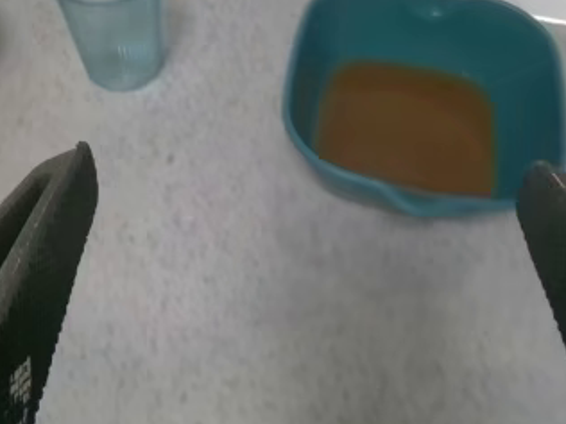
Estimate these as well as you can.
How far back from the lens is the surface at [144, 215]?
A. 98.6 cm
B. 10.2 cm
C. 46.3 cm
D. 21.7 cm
C. 46.3 cm
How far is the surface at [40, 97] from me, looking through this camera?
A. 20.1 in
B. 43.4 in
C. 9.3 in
A. 20.1 in
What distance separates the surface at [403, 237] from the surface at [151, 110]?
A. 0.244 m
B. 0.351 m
A. 0.244 m
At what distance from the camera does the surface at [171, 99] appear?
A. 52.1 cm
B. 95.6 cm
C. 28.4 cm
A. 52.1 cm
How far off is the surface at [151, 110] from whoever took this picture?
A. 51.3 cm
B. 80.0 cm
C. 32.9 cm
A. 51.3 cm
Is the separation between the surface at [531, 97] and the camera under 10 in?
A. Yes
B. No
B. No
